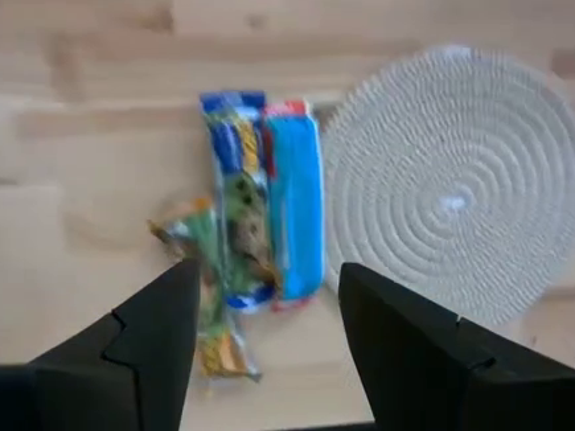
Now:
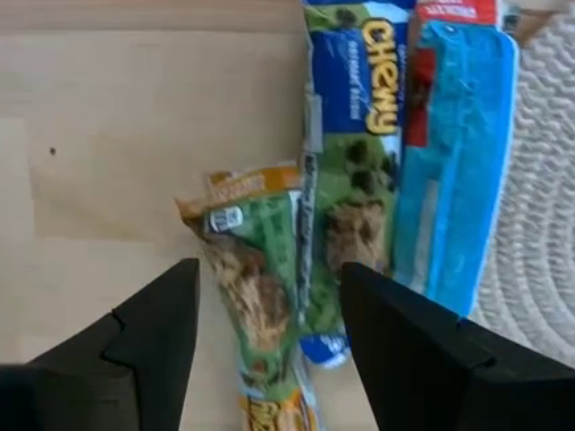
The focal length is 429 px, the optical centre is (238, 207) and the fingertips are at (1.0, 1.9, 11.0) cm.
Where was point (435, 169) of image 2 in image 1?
[282, 190]
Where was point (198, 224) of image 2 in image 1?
[159, 232]
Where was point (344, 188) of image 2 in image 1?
[238, 205]
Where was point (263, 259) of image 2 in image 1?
[199, 250]
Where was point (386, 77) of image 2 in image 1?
[251, 145]
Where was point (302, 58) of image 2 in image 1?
[205, 139]
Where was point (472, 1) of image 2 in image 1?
[291, 104]
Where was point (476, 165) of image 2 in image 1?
[303, 186]
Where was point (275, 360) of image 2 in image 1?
[212, 310]
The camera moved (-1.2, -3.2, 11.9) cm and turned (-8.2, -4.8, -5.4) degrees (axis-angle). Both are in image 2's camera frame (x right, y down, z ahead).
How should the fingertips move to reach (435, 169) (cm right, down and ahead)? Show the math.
In image 1: (282, 190)
Lens distortion: small
Without the rotation = (282, 190) rotated by (8.2, 4.8, 5.4) degrees = (324, 133)
Disparity in x = 324 - 435 = -111 px
Pixels from centre = 324 - 238 = 86 px
Depth = (focal length · move right - pixels from centre · move ahead) / disparity = (429 · (-1.2) - 86 · 11.9) / (-111) = (-514.8 - 1023.4) / (-111) = -1538.2 / (-111) = 13.9 cm
Right of the camera = (x - centre x) · depth / focal length = (435 - 238) · 13.9 / 429 = 6.4 cm
Down from the camera = (y - centre y) · depth / focal length = (169 - 207) · 13.9 / 429 = -1.2 cm
From the fingertips = (right, down, depth) - fingertips = (6.4, -1.2, 13.9) - (1.0, 1.9, 11.0) = (5.4, -3.1, 2.9) cm
If I closed now, would that point be between the fingertips? no
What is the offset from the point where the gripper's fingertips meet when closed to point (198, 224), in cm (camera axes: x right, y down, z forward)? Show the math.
In image 1: (159, 232)
Lens distortion: small
Without the rotation = (159, 232) rotated by (8.2, 4.8, 5.4) degrees = (196, 165)
Disparity in y = 165 - 224 = -59 px
Pixels from centre = 165 - 207 = -42 px
Depth = (focal length · move down - pixels from centre · move ahead) / disparity = (429 · (-3.2) - (-42) · 11.9) / (-59) = (-1372.8 - (-499.8)) / (-59) = -873 / (-59) = 14.8 cm
Right of the camera = (x - centre x) · depth / focal length = (198 - 238) · 14.8 / 429 = -1.4 cm
Down from the camera = (y - centre y) · depth / focal length = (224 - 207) · 14.8 / 429 = 0.6 cm
From the fingertips = (right, down, depth) - fingertips = (-1.4, 0.6, 14.8) - (1.0, 1.9, 11.0) = (-2.4, -1.3, 3.8) cm
If I closed now, would that point be between the fingertips? no
